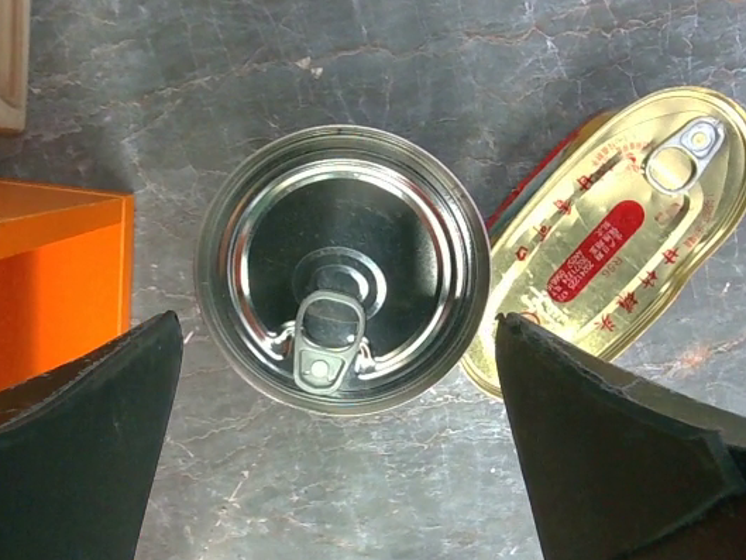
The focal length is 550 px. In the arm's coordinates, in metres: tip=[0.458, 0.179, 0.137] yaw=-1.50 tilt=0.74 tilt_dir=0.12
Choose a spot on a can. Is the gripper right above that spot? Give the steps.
Can: at (344, 253)
Going straight down, the gripper lands at: (338, 318)
Error right in the picture: about 0.002 m
Error up in the picture: about 0.020 m
Picture right, in the arm's axes = (cos(yaw), sin(yaw)) = (cos(-1.50), sin(-1.50)) = (0.071, -0.997)
Picture up, in the arm's axes = (-sin(yaw), cos(yaw)) = (0.997, 0.071)
Move = error right * picture right + error up * picture up = 0.002 * (0.071, -0.997) + 0.020 * (0.997, 0.071) = (0.020, -0.001) m
New position = tip + move = (0.458, 0.179) + (0.020, -0.001) = (0.478, 0.178) m
Distance to move = sqrt(0.020^2 + (-0.001)^2) = 0.02002 m
Lined up (within 0.02 m)? 0.02002 >= 0.02, so no
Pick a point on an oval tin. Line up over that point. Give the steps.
Oval tin: at (642, 196)
Going straight down, the gripper lands at: (338, 318)
Error right in the picture: about 0.119 m
Error up in the picture: about 0.036 m
Picture right, in the arm's axes = (cos(yaw), sin(yaw)) = (cos(-1.50), sin(-1.50)) = (0.071, -0.997)
Picture up, in the arm's axes = (-sin(yaw), cos(yaw)) = (0.997, 0.071)
Move = error right * picture right + error up * picture up = 0.119 * (0.071, -0.997) + 0.036 * (0.997, 0.071) = (0.044, -0.116) m
New position = tip + move = (0.458, 0.179) + (0.044, -0.116) = (0.502, 0.063) m
Distance to move = sqrt(0.044^2 + (-0.116)^2) = 0.124 m
Already lined up (within 0.02 m)? 0.124 >= 0.02, so no
